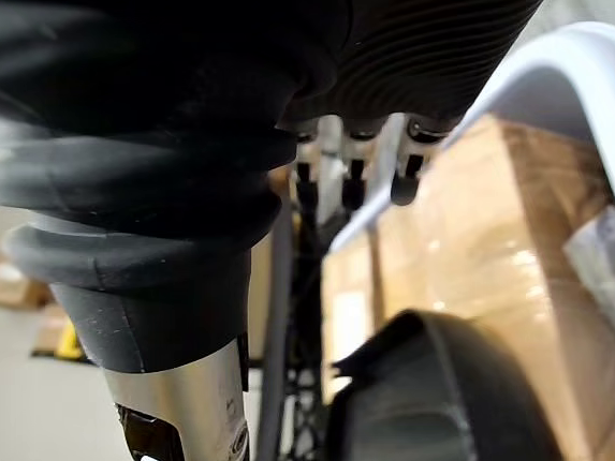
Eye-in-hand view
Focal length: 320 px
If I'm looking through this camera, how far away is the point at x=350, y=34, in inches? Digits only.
2.6
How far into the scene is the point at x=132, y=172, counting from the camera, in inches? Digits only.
1.8
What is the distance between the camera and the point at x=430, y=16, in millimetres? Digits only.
66
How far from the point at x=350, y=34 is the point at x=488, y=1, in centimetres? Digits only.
2.7
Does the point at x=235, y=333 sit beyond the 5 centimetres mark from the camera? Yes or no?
Yes
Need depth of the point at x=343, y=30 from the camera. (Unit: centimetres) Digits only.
6.2
